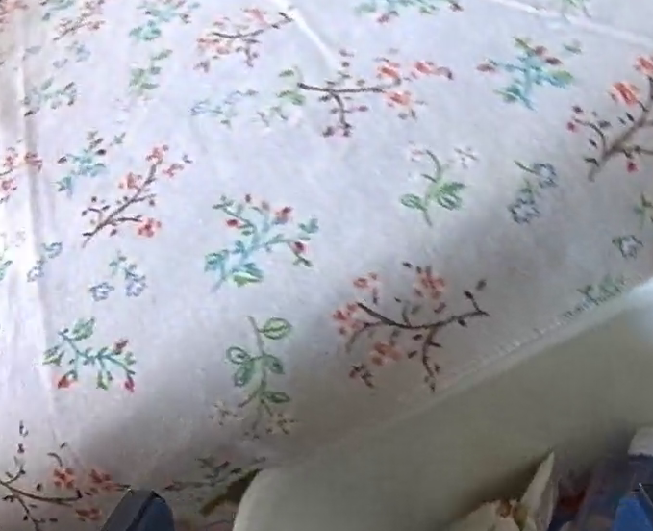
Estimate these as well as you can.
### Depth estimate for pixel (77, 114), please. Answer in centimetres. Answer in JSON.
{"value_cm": 36.9}

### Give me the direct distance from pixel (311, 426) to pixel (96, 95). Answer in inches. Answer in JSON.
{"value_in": 9.1}

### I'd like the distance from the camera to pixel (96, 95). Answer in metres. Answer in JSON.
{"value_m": 0.372}

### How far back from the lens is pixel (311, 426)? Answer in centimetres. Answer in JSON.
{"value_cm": 25.6}

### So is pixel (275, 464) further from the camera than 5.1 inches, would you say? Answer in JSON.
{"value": true}

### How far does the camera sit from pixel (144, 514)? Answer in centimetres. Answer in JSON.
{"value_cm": 10.2}

